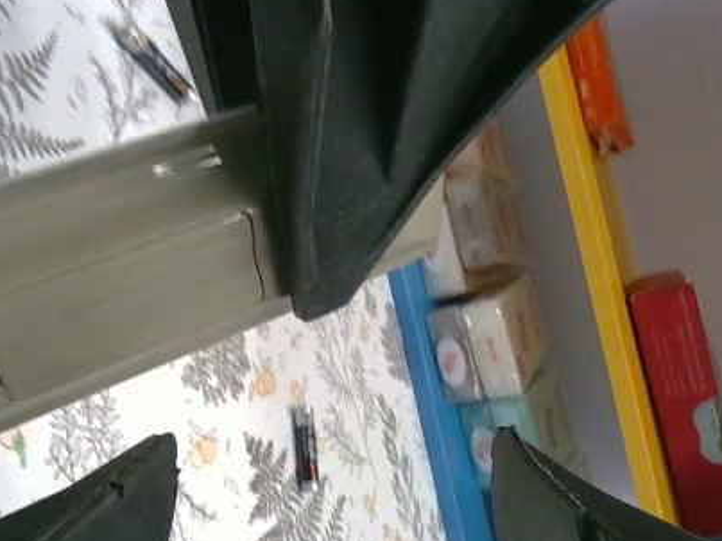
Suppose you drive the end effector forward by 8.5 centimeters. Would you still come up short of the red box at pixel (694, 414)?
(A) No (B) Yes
B
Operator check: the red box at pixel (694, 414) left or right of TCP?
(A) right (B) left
A
